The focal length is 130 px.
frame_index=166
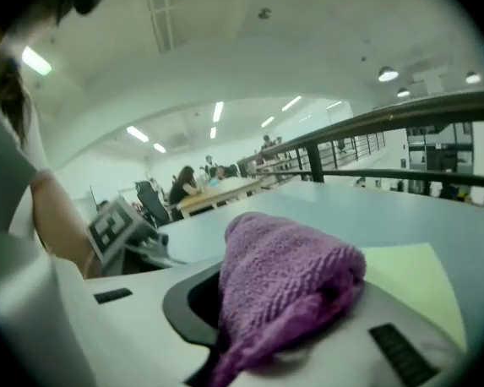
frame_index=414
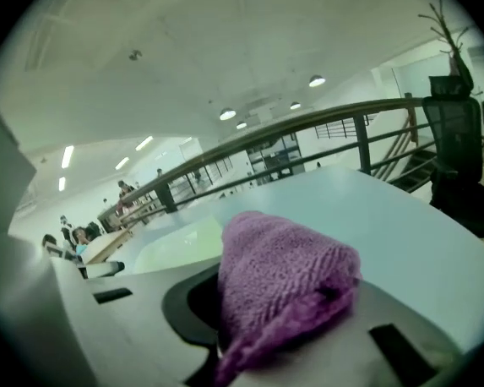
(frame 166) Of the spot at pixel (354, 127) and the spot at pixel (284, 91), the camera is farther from the spot at pixel (284, 91).
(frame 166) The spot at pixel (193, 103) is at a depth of six feet.
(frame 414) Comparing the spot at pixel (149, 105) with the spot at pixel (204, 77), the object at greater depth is the spot at pixel (204, 77).
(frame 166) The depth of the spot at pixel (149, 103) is five feet.
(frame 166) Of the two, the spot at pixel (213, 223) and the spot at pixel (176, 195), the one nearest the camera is the spot at pixel (213, 223).
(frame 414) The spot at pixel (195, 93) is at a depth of eleven feet.
